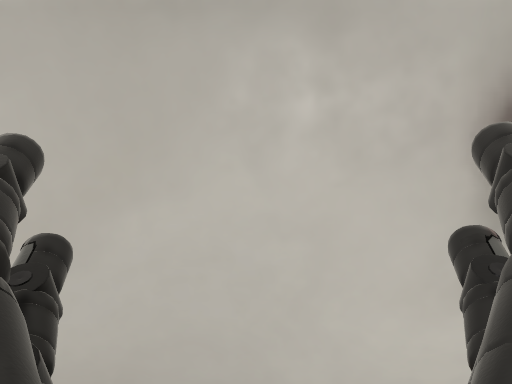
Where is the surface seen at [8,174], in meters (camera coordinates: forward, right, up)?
(0.104, -0.063, 0.004)

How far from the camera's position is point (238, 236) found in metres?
0.48

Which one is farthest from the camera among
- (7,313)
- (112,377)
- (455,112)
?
(112,377)

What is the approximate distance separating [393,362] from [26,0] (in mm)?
612

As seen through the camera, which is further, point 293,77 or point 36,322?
point 293,77

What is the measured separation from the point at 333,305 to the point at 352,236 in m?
0.11

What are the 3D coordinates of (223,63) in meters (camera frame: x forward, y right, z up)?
(0.384, -0.030, 0.120)

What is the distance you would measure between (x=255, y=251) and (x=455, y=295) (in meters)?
0.26

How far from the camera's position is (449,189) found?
44.8 cm

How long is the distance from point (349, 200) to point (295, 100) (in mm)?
130

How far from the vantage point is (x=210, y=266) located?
1.641 feet

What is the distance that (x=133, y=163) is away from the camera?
1.423 feet

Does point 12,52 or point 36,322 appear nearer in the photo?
point 36,322

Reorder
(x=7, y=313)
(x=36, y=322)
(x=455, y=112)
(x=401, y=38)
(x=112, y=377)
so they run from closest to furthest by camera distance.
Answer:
(x=7, y=313)
(x=36, y=322)
(x=401, y=38)
(x=455, y=112)
(x=112, y=377)

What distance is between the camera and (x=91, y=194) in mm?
452

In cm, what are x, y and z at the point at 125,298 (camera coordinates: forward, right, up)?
(52.6, -16.7, -13.6)

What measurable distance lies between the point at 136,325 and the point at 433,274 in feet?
1.27

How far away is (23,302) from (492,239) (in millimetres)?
143

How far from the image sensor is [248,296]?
1.717ft

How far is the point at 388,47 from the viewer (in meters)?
0.38

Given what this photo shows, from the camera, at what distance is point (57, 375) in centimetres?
59.8

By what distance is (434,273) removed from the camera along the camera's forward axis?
504 millimetres

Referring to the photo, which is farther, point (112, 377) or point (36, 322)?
point (112, 377)
